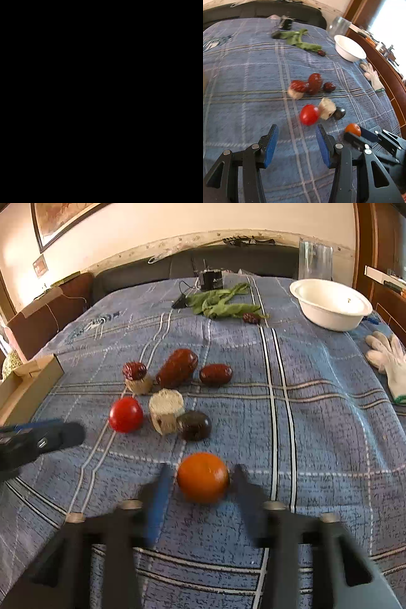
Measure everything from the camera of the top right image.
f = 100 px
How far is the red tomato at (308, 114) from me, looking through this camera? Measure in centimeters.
14.2
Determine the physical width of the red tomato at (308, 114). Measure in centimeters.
2.9
